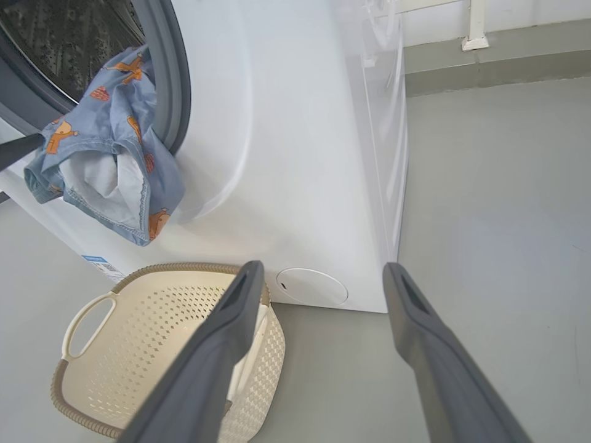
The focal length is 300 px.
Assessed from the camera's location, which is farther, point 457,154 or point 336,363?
point 457,154

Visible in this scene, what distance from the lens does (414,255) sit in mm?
464

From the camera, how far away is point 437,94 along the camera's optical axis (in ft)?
2.500

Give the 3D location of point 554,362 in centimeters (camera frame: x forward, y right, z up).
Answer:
(30.6, 28.5, -15.5)

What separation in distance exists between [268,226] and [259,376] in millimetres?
163

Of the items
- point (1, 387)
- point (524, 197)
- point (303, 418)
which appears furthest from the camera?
point (1, 387)

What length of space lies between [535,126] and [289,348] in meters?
0.633

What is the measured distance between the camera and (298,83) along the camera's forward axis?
0.205 metres

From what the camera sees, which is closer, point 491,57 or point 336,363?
point 336,363

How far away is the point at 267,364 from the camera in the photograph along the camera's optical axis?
0.348 metres

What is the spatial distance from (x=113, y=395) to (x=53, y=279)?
47.8 centimetres

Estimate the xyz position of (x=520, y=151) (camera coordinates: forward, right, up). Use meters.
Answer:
(0.536, 0.423, 0.131)

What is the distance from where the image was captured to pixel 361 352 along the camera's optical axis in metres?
0.390

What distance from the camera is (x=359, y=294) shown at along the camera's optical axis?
385 millimetres

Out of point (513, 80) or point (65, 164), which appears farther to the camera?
point (513, 80)

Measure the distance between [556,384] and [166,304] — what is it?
0.532 meters

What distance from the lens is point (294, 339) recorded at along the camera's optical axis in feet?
1.443

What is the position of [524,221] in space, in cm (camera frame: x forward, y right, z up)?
(43.8, 35.1, -0.1)

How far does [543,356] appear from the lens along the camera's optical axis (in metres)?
0.313

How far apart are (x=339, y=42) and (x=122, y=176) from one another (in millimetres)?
244

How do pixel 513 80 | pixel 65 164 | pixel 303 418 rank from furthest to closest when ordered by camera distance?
pixel 513 80 > pixel 303 418 > pixel 65 164

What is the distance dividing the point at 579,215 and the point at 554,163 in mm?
124

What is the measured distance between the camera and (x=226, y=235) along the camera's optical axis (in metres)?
0.370
